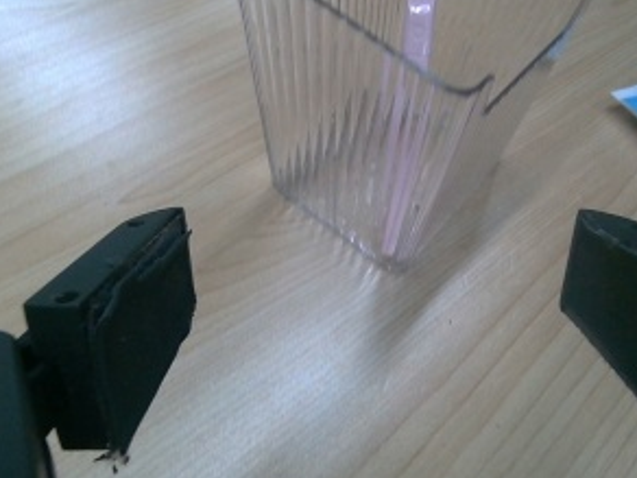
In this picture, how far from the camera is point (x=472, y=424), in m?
In camera coordinates, point (x=472, y=424) has a depth of 0.176 metres.
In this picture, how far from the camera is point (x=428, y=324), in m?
In camera coordinates, point (x=428, y=324) has a depth of 0.198 metres.
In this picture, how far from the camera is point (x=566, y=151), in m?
In camera coordinates, point (x=566, y=151) has a depth of 0.254 metres.
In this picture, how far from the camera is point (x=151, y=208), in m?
In camera coordinates, point (x=151, y=208) has a depth of 0.228 metres.
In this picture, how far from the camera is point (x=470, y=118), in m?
In camera coordinates, point (x=470, y=118) has a depth of 0.128 metres.
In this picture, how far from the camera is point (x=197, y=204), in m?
In camera coordinates, point (x=197, y=204) has a depth of 0.230 metres.
